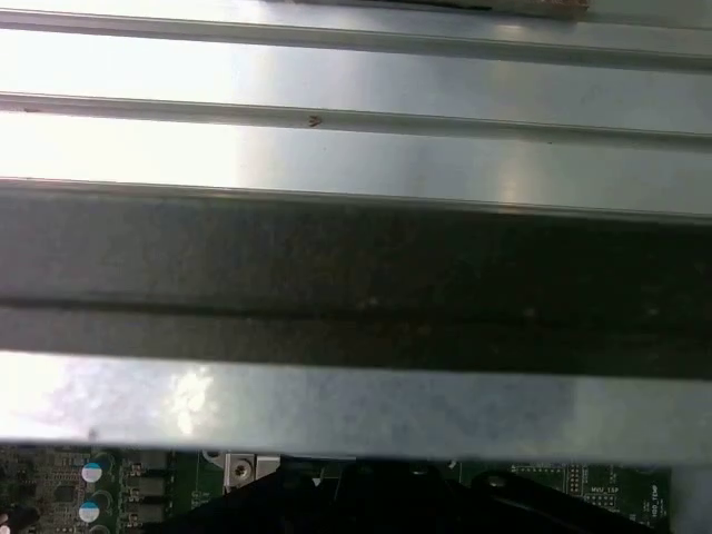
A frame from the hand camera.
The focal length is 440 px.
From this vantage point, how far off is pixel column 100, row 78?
About 0.207 metres from the camera.
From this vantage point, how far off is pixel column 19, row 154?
About 0.204 metres from the camera.
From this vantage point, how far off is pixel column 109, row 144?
About 0.207 metres from the camera.
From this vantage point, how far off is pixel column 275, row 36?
About 0.211 metres from the camera.
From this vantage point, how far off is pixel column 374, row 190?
About 0.210 metres from the camera.
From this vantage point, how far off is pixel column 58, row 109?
About 0.207 metres from the camera.
